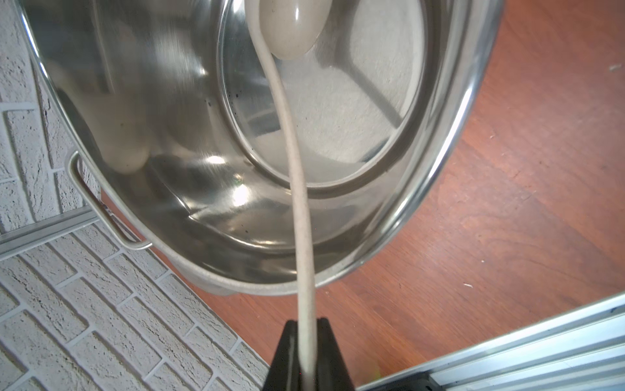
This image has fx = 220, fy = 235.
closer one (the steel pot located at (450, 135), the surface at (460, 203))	steel pot located at (450, 135)
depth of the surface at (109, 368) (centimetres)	43.5
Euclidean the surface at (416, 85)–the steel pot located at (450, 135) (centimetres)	16.2
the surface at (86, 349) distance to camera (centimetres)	43.5
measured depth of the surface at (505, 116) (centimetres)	18.7
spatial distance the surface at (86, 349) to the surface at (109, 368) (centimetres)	5.8
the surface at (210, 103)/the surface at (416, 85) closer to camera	surface at (416, 85)
